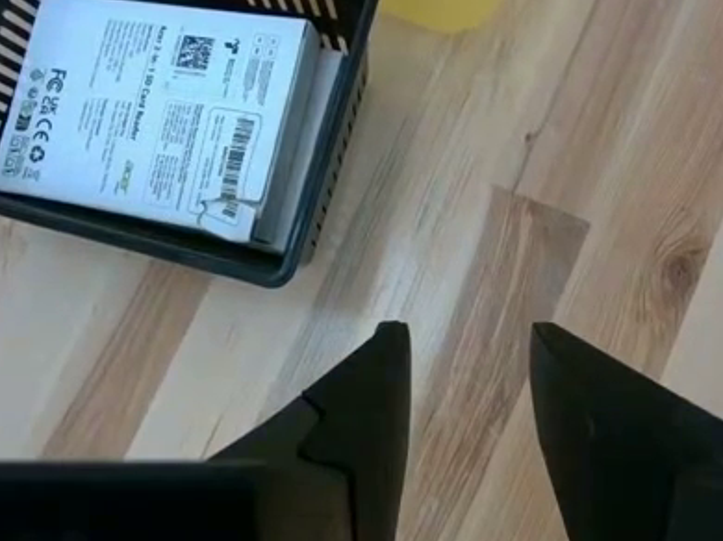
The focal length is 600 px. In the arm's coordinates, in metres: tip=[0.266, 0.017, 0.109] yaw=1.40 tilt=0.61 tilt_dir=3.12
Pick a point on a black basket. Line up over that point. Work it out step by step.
Black basket: at (158, 100)
Where the gripper would land: (482, 377)
Gap right in the image ≈ -0.118 m
Gap up in the image ≈ 0.101 m
Image right, in the arm's axes = (cos(yaw), sin(yaw)) = (cos(1.40), sin(1.40)) = (0.170, 0.985)
Image up, in the arm's axes = (-sin(yaw), cos(yaw)) = (-0.985, 0.170)
Move = gap right × image right + gap up × image up = -0.118 × (0.170, 0.985) + 0.101 × (-0.985, 0.170) = (-0.120, -0.099) m
Goal = tip + move = (0.266, 0.017) + (-0.120, -0.099) = (0.146, -0.082) m
Length of the move = √((-0.120)² + (-0.099)²) = 0.156 m
Lined up before moving (within 0.02 m)? 0.156 ≥ 0.02, so no
